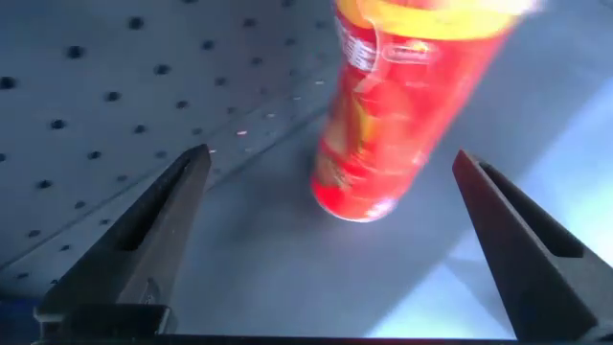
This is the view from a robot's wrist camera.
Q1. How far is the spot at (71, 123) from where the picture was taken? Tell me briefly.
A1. Estimated at 5.3 inches.

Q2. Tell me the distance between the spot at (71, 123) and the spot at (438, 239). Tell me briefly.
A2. About 9.0 inches, straight-line.

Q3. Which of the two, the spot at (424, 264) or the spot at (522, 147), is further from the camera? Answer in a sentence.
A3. The spot at (522, 147) is further.

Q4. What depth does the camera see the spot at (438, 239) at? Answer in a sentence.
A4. It's 9.1 inches away.

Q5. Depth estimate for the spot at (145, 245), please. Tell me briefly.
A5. Close to 3.1 inches.

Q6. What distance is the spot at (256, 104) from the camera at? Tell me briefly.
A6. Close to 8.2 inches.

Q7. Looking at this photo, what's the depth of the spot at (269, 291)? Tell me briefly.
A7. 8.4 inches.

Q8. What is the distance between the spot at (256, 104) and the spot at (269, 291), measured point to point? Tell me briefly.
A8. Somewhere around 4.9 inches.

